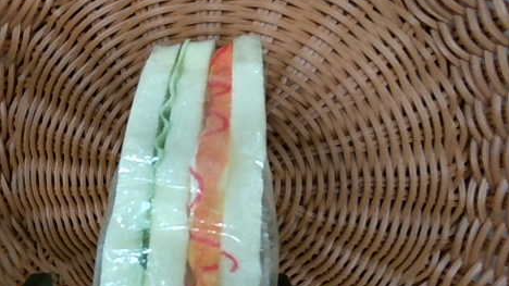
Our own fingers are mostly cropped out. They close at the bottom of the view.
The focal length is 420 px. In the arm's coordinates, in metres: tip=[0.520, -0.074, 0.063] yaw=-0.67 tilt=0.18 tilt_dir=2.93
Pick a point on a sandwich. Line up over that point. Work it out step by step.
Sandwich: at (190, 210)
Where the gripper would land: (161, 285)
Gap right in the picture ≈ 0.015 m
Gap up in the picture ≈ 0.040 m
Picture right, in the arm's axes = (cos(yaw), sin(yaw)) = (cos(-0.67), sin(-0.67)) = (0.784, -0.621)
Picture up, in the arm's axes = (-sin(yaw), cos(yaw)) = (0.621, 0.784)
Move = gap right × picture right + gap up × picture up = 0.015 × (0.784, -0.621) + 0.040 × (0.621, 0.784) = (0.037, 0.022) m
Target = tip + move = (0.520, -0.074) + (0.037, 0.022) = (0.557, -0.052) m
Distance to move = √(0.037² + 0.022²) = 0.043 m
Lined up before the move (within 0.02 m)? 0.043 ≥ 0.02, so no
